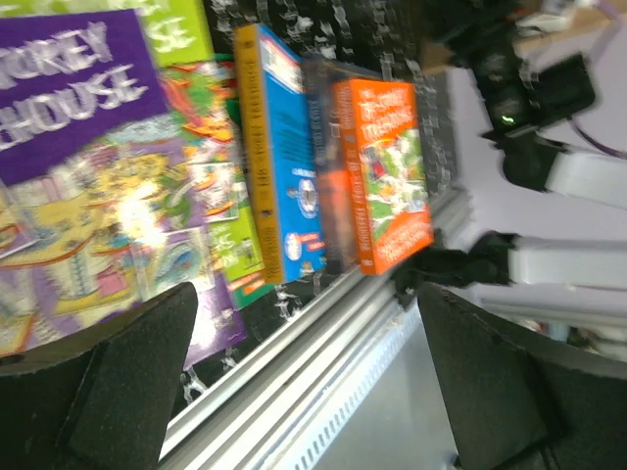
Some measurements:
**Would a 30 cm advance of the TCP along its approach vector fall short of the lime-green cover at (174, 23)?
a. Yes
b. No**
b.

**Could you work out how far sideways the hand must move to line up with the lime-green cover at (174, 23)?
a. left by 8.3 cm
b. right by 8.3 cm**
a.

